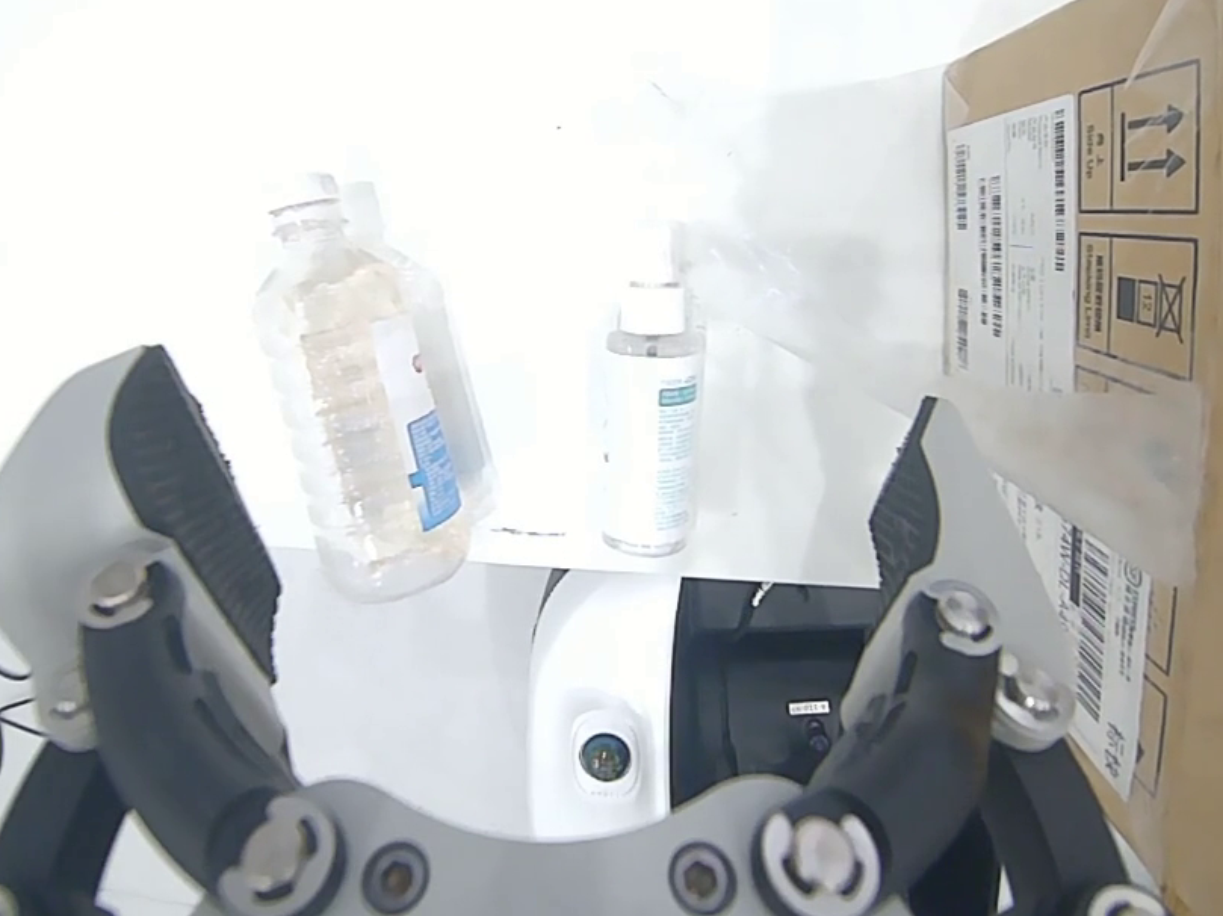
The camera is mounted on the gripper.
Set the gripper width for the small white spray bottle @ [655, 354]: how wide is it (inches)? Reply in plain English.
Edge to edge, the small white spray bottle @ [655, 354] spans 1.6 in.
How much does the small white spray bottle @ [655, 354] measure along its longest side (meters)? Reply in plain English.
In the real world, the longest dimension of the small white spray bottle @ [655, 354] is about 0.142 m.
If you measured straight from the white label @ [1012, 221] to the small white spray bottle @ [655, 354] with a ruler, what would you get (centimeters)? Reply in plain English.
The estimated distance from the small white spray bottle @ [655, 354] to the white label @ [1012, 221] is 13.4 cm.
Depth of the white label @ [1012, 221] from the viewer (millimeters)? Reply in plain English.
From the viewpoint of this photo, the white label @ [1012, 221] is 232 mm away.
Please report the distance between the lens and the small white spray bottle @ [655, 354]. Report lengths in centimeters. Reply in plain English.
The range from the camera to the small white spray bottle @ [655, 354] is 30.0 cm.
